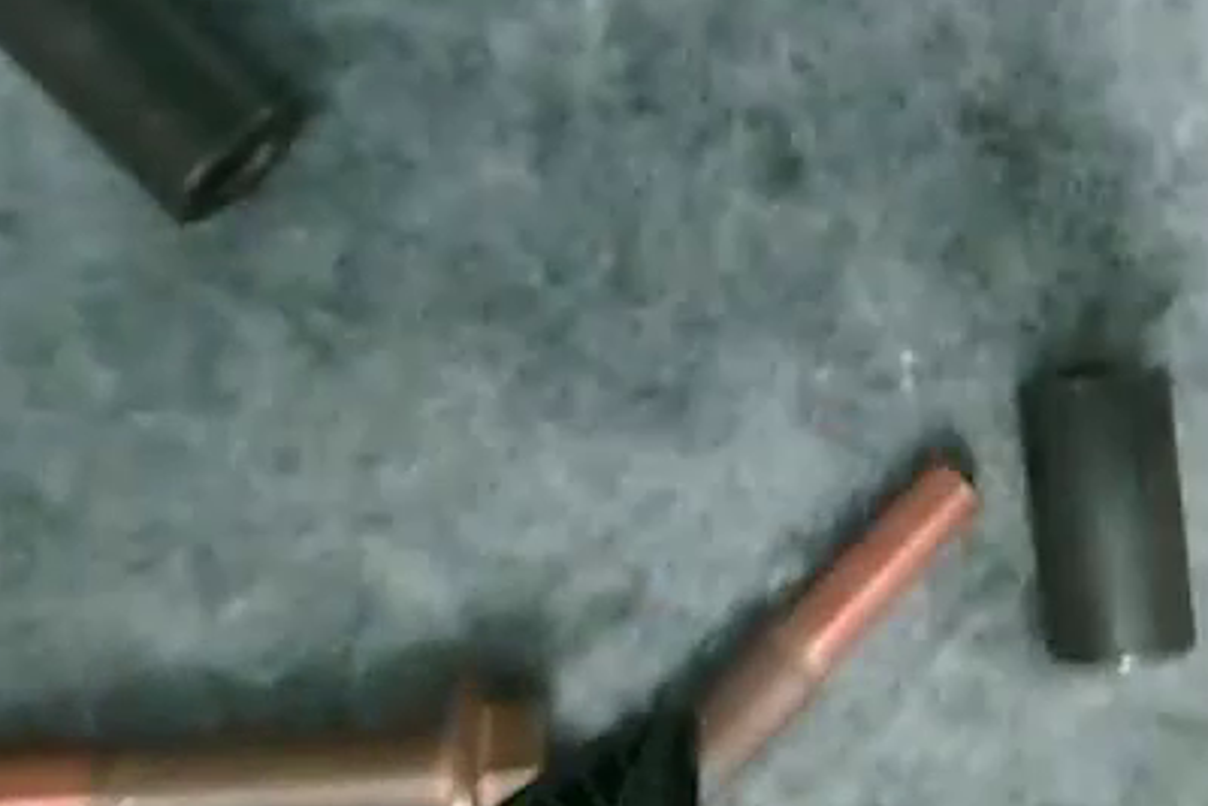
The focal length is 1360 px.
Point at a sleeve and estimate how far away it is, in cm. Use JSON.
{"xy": [1106, 511], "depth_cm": 15.8}
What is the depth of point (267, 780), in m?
0.15
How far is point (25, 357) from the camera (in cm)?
15.0
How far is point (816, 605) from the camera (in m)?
0.16
